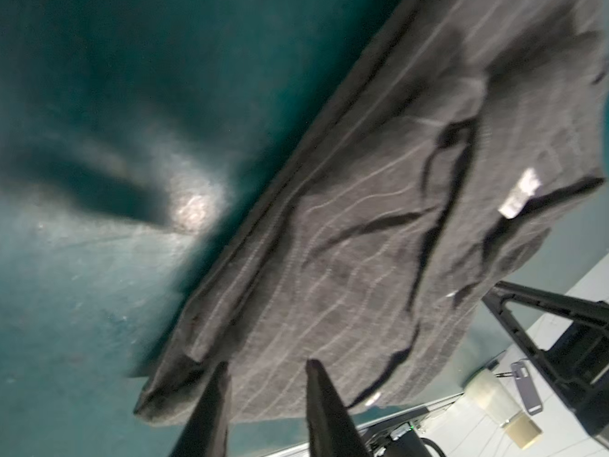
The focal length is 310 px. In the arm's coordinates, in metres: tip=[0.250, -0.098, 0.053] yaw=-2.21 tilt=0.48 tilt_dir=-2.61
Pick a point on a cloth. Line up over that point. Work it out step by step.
Cloth: at (372, 246)
Going straight down, the gripper lands at: (238, 324)
Gap right in the image ≈ 0.053 m
Gap up in the image ≈ 0.019 m
Image right, in the arm's axes = (cos(yaw), sin(yaw)) = (cos(-2.21), sin(-2.21)) = (-0.597, -0.803)
Image up, in the arm's axes = (-sin(yaw), cos(yaw)) = (0.803, -0.597)
Move = gap right · image right + gap up · image up = 0.053 · (-0.597, -0.803) + 0.019 · (0.803, -0.597) = (-0.016, -0.054) m
Goal = tip + move = (0.250, -0.098) + (-0.016, -0.054) = (0.234, -0.152) m
Length of the move = √((-0.016)² + (-0.054)²) = 0.056 m
Lined up before the move (within 0.02 m)? 0.056 ≥ 0.02, so no
